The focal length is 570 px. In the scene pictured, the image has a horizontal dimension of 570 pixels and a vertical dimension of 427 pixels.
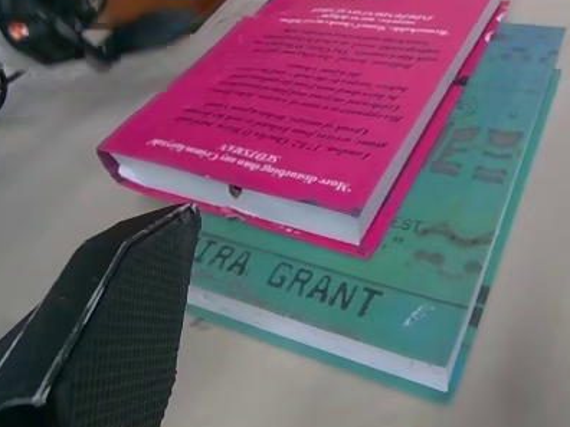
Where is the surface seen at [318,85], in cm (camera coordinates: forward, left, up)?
(30.8, -1.9, 7.1)

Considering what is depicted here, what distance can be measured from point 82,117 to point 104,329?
0.413 metres

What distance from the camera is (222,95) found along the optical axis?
325mm

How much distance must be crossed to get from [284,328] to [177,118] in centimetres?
13.2

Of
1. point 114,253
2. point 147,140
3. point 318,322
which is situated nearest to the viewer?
point 114,253

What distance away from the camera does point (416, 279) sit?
24.1cm

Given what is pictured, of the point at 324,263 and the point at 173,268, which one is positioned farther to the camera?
the point at 324,263

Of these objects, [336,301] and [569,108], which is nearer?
[336,301]

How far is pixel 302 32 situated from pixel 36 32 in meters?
0.170

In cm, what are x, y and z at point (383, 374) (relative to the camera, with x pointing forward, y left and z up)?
(24.7, -4.3, -6.9)

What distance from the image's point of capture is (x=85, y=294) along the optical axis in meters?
0.071

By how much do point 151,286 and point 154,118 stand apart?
256 millimetres

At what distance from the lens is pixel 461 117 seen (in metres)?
0.301

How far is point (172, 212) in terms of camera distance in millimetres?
94

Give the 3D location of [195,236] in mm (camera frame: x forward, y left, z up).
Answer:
(104, 16, -4)

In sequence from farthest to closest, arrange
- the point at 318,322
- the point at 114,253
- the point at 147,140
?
the point at 147,140
the point at 318,322
the point at 114,253

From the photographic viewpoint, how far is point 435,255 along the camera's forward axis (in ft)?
0.811

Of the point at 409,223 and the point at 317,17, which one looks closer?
the point at 409,223

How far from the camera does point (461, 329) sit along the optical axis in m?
0.222

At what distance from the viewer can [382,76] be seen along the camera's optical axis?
11.74 inches

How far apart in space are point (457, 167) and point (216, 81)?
0.150m

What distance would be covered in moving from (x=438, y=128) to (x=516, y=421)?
145 millimetres

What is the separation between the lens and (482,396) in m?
0.228
